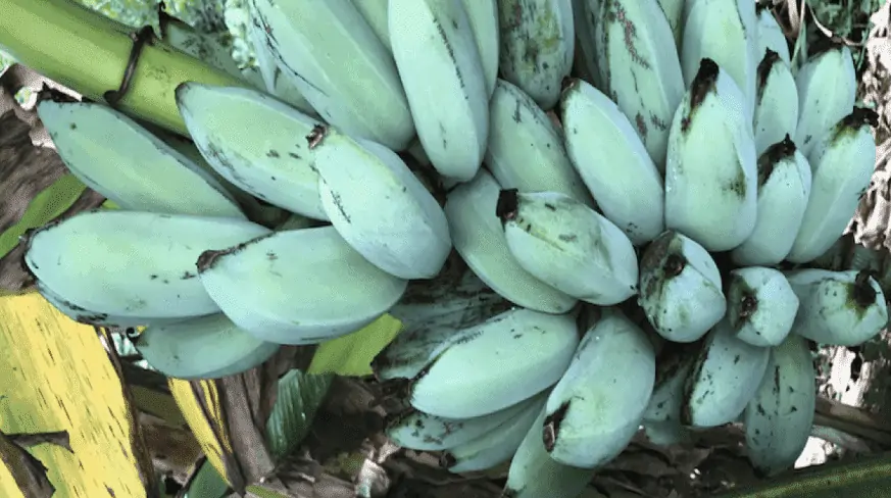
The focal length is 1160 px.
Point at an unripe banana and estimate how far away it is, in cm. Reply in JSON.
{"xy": [131, 261], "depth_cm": 59.2}
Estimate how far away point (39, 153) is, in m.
0.877
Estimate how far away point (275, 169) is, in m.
0.592
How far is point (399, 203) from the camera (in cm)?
55.1
